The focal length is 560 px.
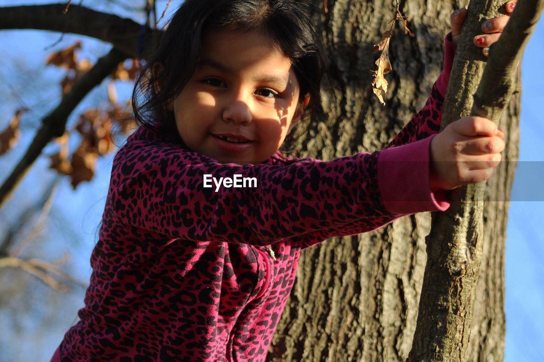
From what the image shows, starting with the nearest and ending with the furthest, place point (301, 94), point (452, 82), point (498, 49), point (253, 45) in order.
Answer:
point (498, 49) → point (452, 82) → point (253, 45) → point (301, 94)

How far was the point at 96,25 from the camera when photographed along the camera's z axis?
105 inches

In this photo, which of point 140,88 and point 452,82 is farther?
point 140,88

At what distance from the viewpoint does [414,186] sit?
3.51ft

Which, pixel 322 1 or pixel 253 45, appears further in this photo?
pixel 322 1

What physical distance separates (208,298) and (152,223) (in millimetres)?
346

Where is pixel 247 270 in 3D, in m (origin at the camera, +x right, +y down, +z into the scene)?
(-0.08, 0.27, 1.71)

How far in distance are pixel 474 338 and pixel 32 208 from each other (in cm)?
587

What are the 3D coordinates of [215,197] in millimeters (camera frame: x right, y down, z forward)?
(-130, 39, 1276)

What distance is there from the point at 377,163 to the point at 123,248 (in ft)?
3.13

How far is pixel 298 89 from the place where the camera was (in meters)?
1.87

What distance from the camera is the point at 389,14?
216cm

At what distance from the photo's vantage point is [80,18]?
8.80ft

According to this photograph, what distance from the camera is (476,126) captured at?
103 cm

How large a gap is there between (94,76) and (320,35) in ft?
4.41

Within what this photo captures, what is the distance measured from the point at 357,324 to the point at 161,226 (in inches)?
36.5

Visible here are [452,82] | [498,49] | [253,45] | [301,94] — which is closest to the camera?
[498,49]

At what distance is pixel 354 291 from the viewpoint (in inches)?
79.7

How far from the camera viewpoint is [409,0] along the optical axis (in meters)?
2.16

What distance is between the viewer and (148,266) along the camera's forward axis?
5.63 feet

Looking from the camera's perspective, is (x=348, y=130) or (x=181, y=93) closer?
(x=181, y=93)

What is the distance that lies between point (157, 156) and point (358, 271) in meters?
0.94

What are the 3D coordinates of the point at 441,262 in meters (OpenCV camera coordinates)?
(0.37, 0.18, 1.20)
